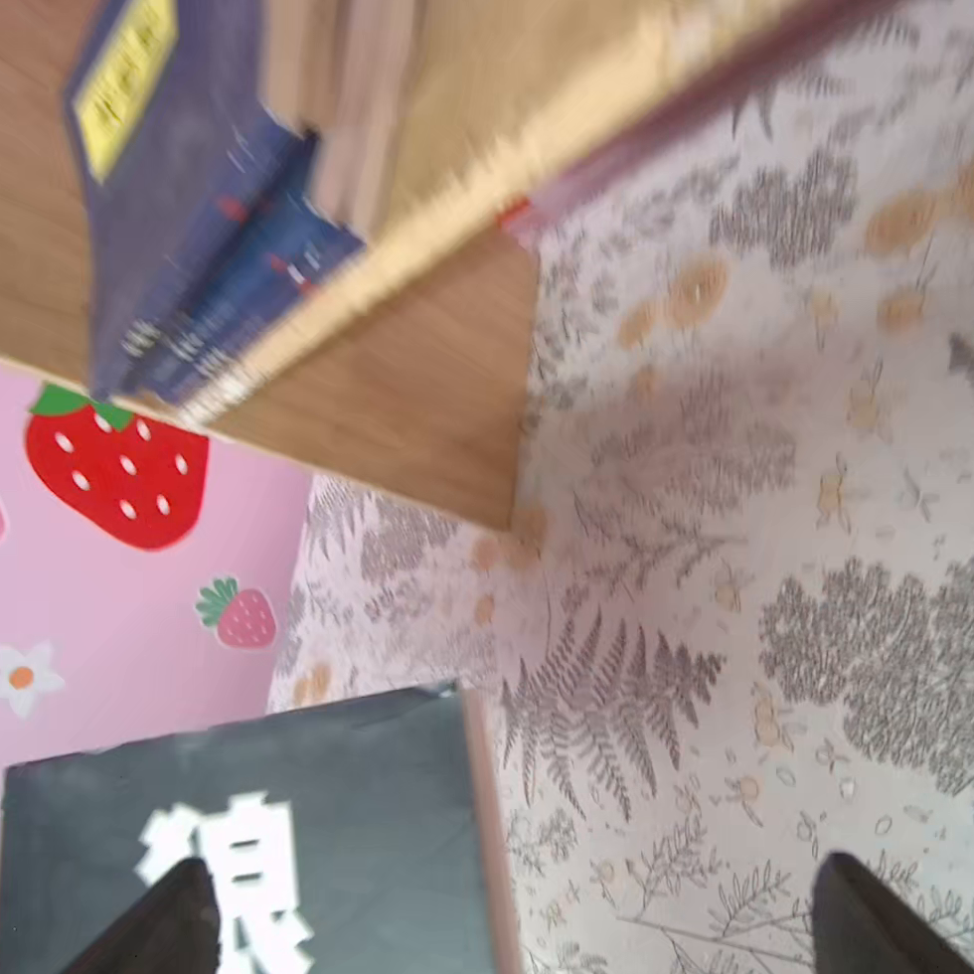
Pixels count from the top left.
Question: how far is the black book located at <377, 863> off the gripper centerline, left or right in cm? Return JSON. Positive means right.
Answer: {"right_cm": -3.2}

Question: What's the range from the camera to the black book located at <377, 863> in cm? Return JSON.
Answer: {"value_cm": 15.0}

